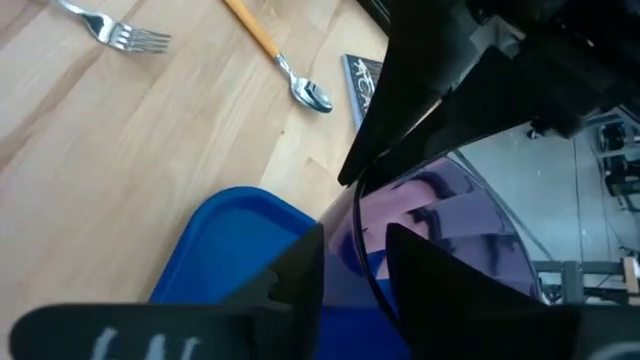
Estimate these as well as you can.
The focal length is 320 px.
Find the distance between the orange handle and the camera. [mm] No need to be exact. Say it as you would aloud. -> Three hundred eighty-six millimetres
How far should I advance the hand so its fingertips are level with the spoon in mm? No need to be exact. Say it as you would aloud. -> Three hundred twenty-five millimetres
How far across, left or right, is the spoon from the jaws in mm? No need to be exact. Say it as you would aloud. -> Twenty-nine millimetres to the left
Alignment to the fork, two components please: lateral and vertical. [mm] No need to be exact. Say it as you would aloud. -> One hundred eighty-seven millimetres to the left and seventy-five millimetres up
